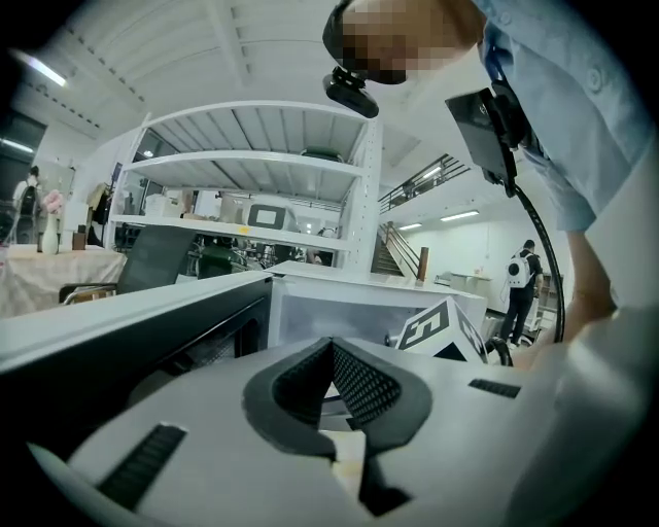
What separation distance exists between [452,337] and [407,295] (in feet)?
0.513

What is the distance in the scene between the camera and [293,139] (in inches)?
41.54

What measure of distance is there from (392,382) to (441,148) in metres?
2.520

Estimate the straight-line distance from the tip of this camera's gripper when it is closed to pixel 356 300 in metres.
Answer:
0.120

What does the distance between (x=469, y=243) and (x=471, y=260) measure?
0.470 meters

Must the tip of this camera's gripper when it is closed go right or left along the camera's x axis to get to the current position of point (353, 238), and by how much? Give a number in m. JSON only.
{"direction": "right", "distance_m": 0.115}

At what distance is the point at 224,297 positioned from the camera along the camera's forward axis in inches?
3.80

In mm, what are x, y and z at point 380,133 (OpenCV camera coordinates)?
(483, -1247, 1189)

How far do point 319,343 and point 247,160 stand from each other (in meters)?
0.978

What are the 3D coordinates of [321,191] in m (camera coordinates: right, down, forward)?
(-0.064, -0.564, 1.157)

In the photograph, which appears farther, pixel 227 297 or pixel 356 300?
pixel 356 300

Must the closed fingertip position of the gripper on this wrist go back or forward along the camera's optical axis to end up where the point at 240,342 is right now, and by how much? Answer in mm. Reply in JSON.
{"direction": "forward", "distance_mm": 34}

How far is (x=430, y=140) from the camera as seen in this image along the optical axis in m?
1.423

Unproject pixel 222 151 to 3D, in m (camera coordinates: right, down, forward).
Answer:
(-0.604, -0.632, 0.660)

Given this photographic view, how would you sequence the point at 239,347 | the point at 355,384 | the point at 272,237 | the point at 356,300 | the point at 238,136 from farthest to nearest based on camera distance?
the point at 238,136, the point at 272,237, the point at 356,300, the point at 239,347, the point at 355,384

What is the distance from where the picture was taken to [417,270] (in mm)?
3827

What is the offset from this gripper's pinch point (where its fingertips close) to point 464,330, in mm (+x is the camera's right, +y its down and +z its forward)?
(94, -2, -20)

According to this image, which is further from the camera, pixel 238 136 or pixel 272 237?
pixel 238 136

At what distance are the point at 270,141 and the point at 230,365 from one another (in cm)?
157.7

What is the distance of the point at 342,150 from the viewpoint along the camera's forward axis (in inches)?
45.13

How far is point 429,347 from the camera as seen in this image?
0.307ft

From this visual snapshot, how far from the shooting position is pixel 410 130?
1.373m

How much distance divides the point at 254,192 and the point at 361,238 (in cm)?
109.9

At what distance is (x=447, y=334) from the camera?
89 mm

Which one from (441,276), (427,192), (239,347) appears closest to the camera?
(239,347)

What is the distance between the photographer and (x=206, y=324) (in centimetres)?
7.8
